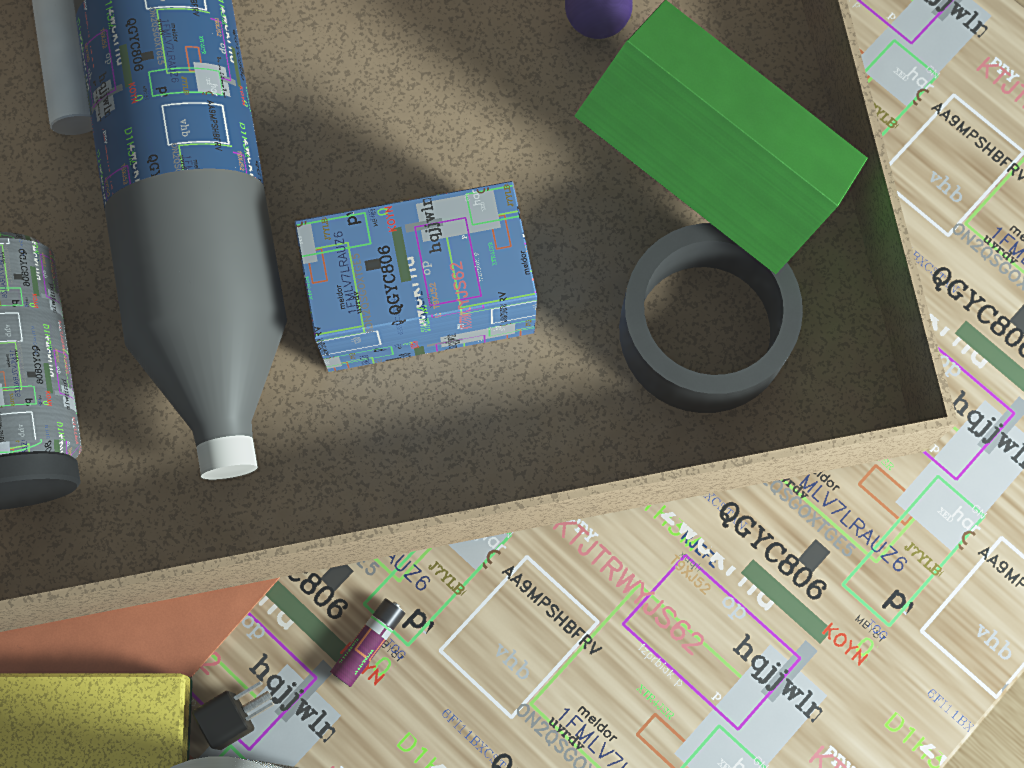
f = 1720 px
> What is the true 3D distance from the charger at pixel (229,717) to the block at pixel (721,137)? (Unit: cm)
That's roughly 39.9 cm.
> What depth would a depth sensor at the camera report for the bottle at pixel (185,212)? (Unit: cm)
It's about 90.6 cm away.
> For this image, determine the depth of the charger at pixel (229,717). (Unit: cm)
Somewhere near 90.6 cm.
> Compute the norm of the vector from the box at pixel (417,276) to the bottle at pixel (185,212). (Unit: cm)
12.6 cm or so.
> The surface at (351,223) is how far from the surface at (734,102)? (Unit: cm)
I get 21.2 cm.
